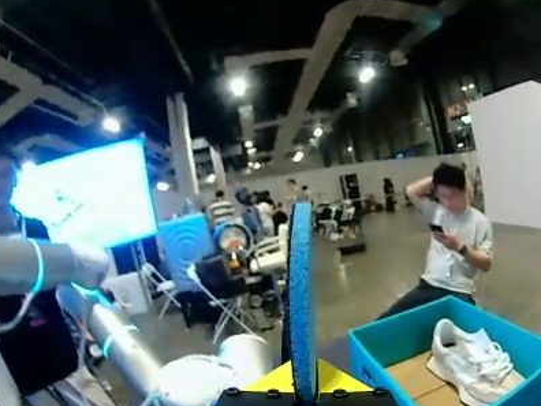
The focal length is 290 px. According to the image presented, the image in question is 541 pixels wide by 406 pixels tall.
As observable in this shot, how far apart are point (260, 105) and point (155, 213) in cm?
601.6

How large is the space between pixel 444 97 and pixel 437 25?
197.6 centimetres

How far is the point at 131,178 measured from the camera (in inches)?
66.95

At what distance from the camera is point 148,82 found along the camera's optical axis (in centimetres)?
552.1

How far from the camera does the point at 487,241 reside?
1.30 meters

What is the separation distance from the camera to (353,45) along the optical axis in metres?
5.48

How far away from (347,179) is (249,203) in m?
3.98

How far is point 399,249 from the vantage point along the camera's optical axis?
4.56 metres

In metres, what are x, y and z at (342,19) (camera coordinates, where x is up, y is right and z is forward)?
(3.665, 1.219, 4.700)

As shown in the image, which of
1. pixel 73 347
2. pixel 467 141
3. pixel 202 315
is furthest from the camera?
pixel 467 141

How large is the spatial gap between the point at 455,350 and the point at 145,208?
5.840 feet

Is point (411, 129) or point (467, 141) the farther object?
point (411, 129)

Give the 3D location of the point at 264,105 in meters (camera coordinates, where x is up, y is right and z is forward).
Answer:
(2.533, -0.209, 7.210)

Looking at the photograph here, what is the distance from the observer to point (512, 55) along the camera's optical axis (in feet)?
12.21

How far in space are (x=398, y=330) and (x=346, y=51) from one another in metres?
6.43

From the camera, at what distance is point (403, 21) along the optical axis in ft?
15.31

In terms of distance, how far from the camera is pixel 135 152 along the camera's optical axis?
5.630ft

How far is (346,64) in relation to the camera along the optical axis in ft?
20.08

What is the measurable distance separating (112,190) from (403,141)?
7169mm

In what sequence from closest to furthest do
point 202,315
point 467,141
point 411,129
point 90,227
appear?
point 90,227 → point 202,315 → point 467,141 → point 411,129

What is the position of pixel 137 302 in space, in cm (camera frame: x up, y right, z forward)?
(-146.7, -216.2, 402.6)

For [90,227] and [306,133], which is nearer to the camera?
[90,227]

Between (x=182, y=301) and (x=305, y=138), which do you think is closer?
(x=182, y=301)
